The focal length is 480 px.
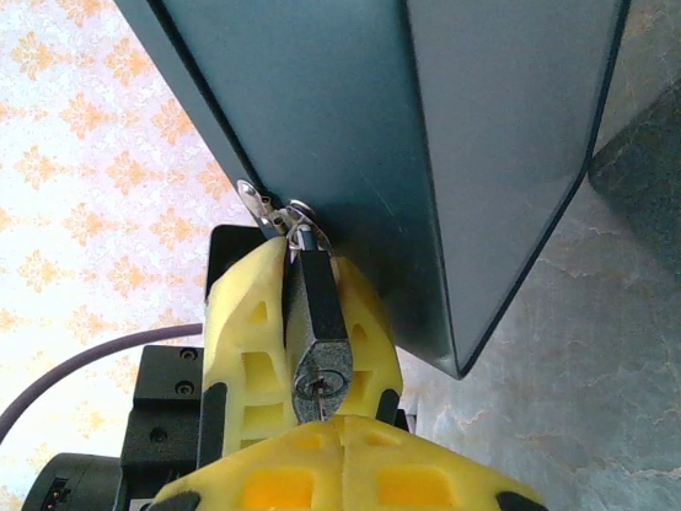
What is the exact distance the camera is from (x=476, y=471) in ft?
0.227

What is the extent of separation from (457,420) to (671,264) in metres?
0.298

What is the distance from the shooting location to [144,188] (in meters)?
0.649

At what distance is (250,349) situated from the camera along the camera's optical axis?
0.377ft

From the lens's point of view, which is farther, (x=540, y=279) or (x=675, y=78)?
(x=540, y=279)

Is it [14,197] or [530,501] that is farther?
[14,197]

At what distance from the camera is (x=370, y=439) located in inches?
3.19

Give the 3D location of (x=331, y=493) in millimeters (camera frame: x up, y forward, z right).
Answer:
(-32, 64, -1)

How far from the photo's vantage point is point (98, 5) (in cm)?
61.7

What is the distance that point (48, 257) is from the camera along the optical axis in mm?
661

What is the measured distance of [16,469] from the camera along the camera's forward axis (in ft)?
2.311

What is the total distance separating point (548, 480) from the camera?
0.246m

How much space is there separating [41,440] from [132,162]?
0.427 metres

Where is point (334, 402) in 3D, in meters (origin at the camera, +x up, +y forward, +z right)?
(-0.033, 0.107, -0.001)

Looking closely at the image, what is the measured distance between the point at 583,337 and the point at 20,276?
71.1cm

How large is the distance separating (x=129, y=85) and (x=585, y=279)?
0.613 metres

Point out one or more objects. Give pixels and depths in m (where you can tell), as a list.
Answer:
- small silver hasp (250,195)
- key (315,392): 0.105 m
- padlock (318,323): 0.100 m
- tin (465,114)

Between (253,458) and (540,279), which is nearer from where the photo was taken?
(253,458)
